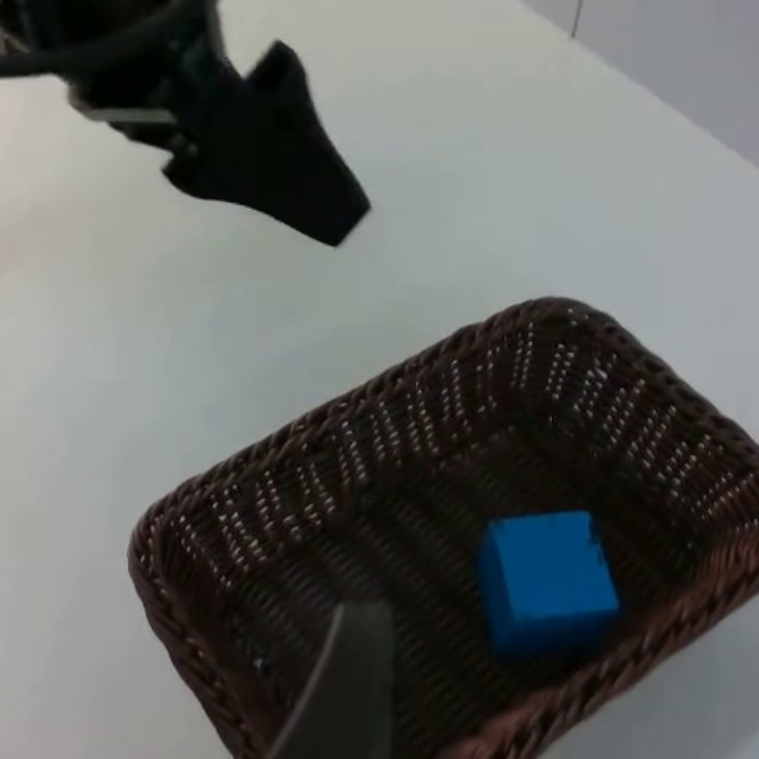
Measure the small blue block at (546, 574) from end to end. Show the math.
Actual span ≈ 6.4 cm
Edges: (539, 516), (556, 649)
Span in pixels = √((556 − 539)² + (649 − 516)²) = 134 px
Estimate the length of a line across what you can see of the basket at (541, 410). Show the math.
Actual span ≈ 29.5 cm
Edges: (205, 708), (720, 414)
Span in pixels = √((720 − 205)² + (708 − 414)²) = 593 px
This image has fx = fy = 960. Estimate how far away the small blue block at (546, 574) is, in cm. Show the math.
Distance from the camera = focal length × actual span ÷ span in pixels = 960 × 6.4 ÷ 134 = 45.9 cm
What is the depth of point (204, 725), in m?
0.47
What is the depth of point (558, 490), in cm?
54.0
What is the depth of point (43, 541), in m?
0.53
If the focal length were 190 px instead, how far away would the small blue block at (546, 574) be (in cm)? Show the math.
Distance from the camera = focal length × actual span ÷ span in pixels = 190 × 6.4 ÷ 134 = 9.1 cm
